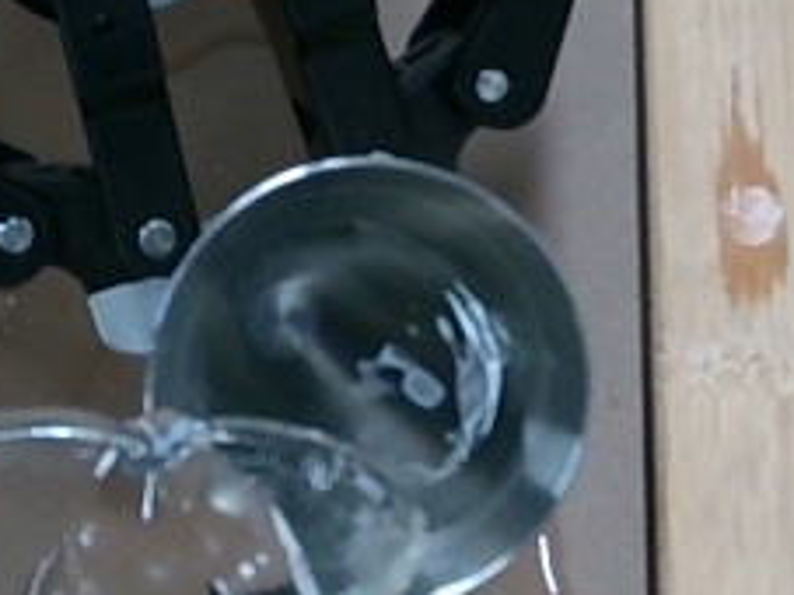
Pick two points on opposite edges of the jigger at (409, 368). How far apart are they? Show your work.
Physical size ≈ 4.7 cm
Endpoints: (218, 218), (564, 490)
Size in the image = √((564 − 218)² + (490 − 218)²) = 440 px
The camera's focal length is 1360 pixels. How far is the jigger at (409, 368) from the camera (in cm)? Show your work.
Distance = focal length × physical size / size in the image = 1360 × 4.7 / 440 = 14.5 cm
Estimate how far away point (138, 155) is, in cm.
16.6
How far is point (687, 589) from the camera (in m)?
0.22
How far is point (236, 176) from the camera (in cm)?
28.2
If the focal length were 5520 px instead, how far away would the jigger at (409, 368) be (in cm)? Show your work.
Distance = focal length × physical size / size in the image = 5520 × 4.7 / 440 = 59.0 cm
